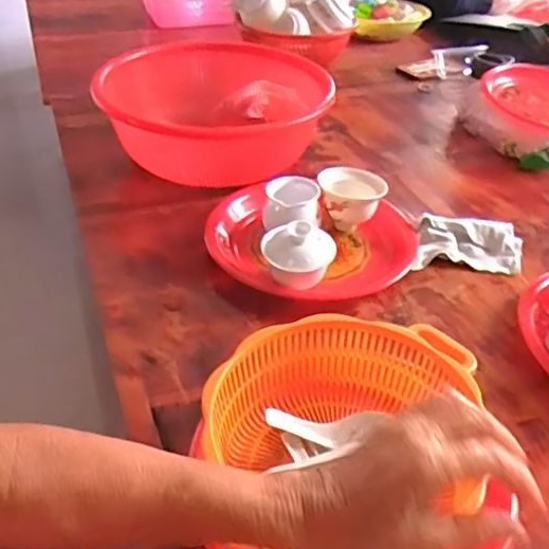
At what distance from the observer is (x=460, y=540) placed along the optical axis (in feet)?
1.06

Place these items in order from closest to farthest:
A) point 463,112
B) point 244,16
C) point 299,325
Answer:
1. point 299,325
2. point 463,112
3. point 244,16

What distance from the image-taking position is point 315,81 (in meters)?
1.10

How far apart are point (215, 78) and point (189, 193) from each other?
30.6 centimetres

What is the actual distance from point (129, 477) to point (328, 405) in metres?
0.29

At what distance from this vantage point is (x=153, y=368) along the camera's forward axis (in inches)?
24.69

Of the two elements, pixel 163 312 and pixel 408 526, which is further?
pixel 163 312

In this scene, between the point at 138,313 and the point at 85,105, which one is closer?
the point at 138,313

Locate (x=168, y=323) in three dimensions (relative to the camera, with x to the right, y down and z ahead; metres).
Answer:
(-0.113, 0.052, 0.677)

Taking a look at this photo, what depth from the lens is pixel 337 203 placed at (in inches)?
31.15

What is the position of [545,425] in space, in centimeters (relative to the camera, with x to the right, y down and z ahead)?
(25.2, 14.0, 57.6)

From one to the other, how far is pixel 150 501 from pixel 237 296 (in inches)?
15.71

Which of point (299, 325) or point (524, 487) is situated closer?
point (524, 487)

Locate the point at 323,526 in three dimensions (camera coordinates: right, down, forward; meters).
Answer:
(0.025, 0.128, 0.322)

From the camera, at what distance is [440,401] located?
0.35 meters

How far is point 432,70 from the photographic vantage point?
4.302 feet

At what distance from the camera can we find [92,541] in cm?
34.1

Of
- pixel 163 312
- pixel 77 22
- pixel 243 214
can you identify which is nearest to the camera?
pixel 163 312

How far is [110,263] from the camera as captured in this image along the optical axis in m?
0.74

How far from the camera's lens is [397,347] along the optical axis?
56.3cm

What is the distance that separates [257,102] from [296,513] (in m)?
0.87

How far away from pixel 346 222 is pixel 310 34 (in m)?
0.57

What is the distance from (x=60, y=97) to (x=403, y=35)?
82.5cm
